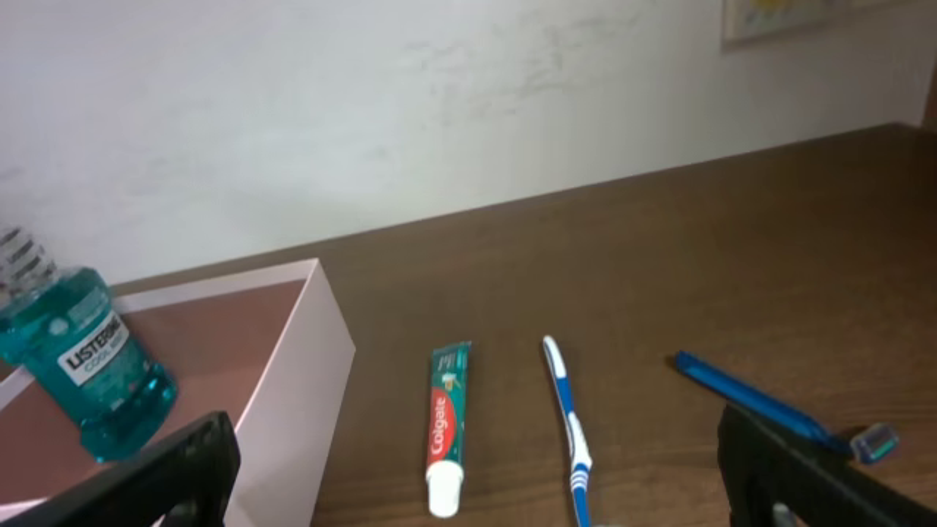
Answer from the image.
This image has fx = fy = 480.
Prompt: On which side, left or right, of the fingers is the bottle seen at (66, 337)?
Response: Left, judging by the image.

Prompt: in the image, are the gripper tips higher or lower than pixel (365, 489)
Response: The gripper tips are higher in the image.

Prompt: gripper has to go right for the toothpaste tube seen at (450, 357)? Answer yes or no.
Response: no

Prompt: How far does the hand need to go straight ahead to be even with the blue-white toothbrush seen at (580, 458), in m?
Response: Something like 0.12 m.

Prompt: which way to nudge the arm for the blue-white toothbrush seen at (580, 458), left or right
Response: Pretty sure it's right.

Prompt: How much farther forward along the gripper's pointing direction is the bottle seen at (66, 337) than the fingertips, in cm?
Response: About 19 cm, forward only.

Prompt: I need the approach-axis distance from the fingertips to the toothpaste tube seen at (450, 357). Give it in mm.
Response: 225 mm more.

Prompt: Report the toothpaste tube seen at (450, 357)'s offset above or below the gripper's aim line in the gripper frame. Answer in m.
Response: Move 0.14 m down.

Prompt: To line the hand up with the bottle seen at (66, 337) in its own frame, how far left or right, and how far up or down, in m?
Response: It's 0.26 m left and 0.10 m down.

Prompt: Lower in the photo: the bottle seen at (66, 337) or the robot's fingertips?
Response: The robot's fingertips are lower in the photo.

